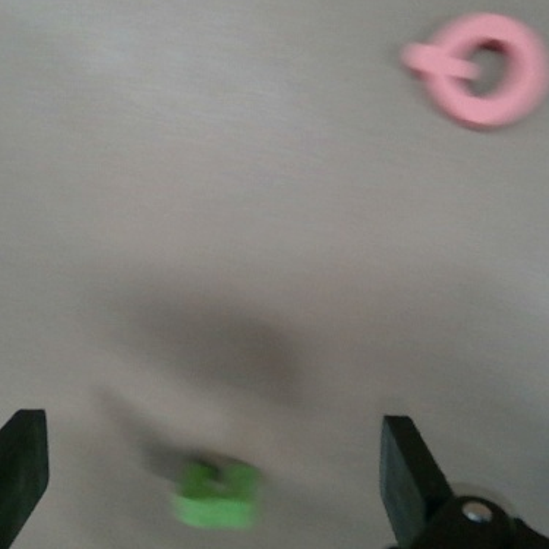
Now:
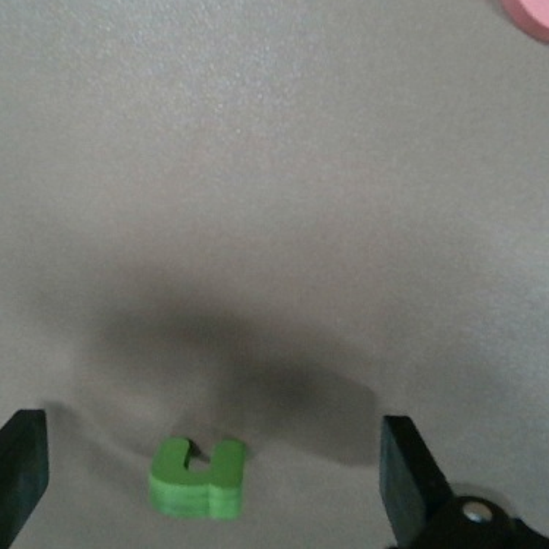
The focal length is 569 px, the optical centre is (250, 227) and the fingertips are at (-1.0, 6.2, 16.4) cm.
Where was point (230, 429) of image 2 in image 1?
[243, 445]
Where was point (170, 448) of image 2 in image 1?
[190, 467]
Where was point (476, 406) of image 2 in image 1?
[474, 415]
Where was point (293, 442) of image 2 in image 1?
[304, 456]
